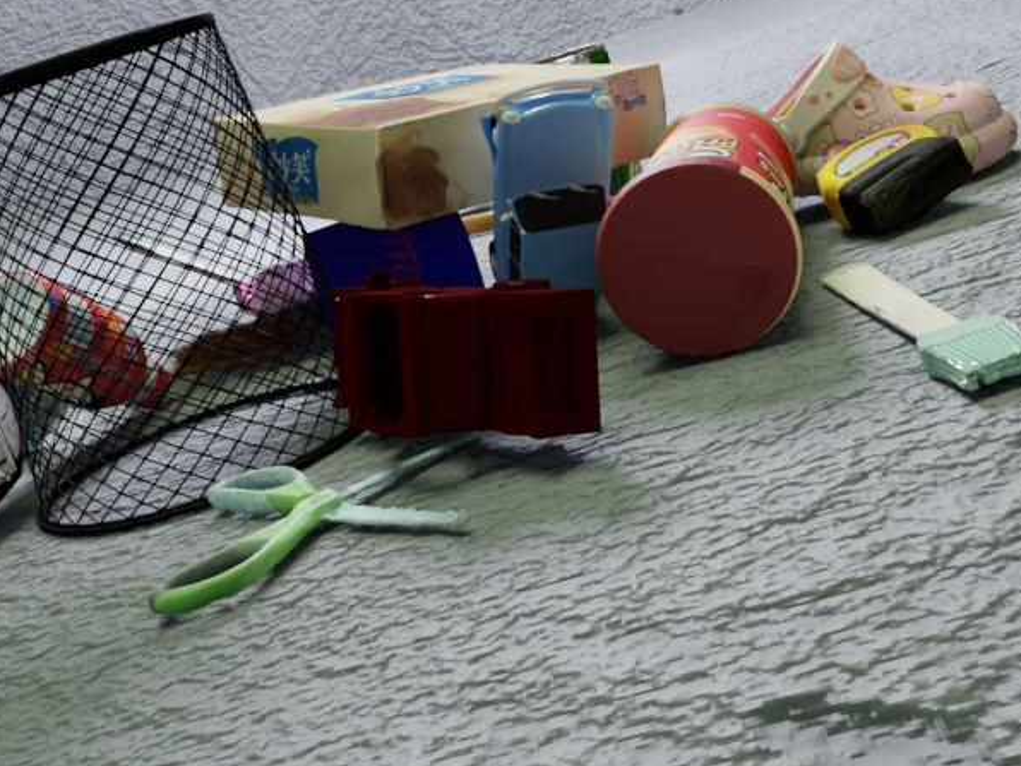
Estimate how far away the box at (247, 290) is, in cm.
104.6
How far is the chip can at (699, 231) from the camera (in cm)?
76.3
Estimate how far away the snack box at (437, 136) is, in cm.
87.4
